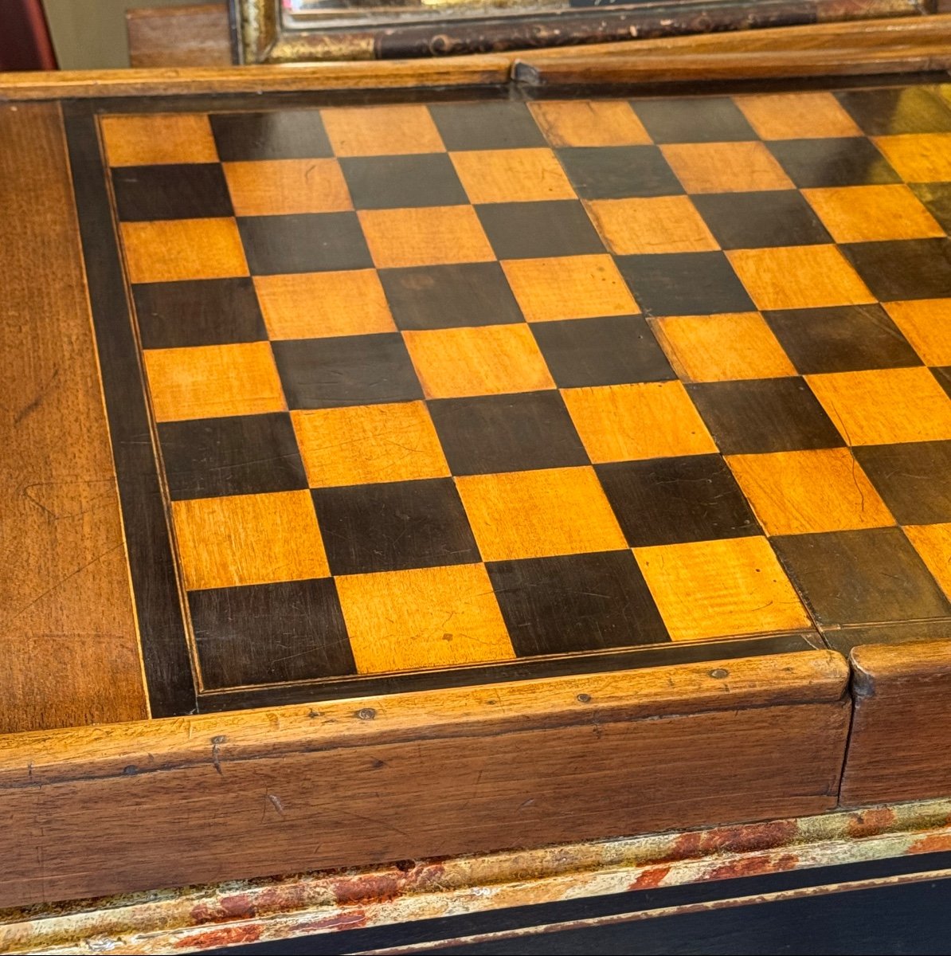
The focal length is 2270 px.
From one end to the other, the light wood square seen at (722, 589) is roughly 2 in.
